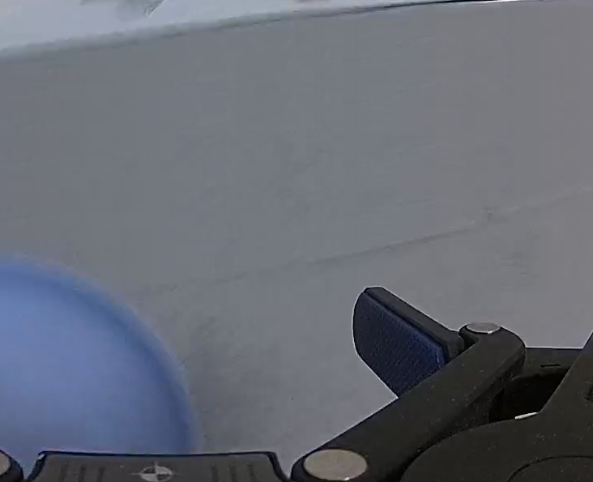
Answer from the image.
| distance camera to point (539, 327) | 30.6 cm |
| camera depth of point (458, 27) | 45.5 cm |
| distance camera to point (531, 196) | 35.8 cm |
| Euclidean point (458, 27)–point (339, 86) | 13.2 cm |
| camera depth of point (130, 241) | 31.6 cm |
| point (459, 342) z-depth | 10.3 cm |
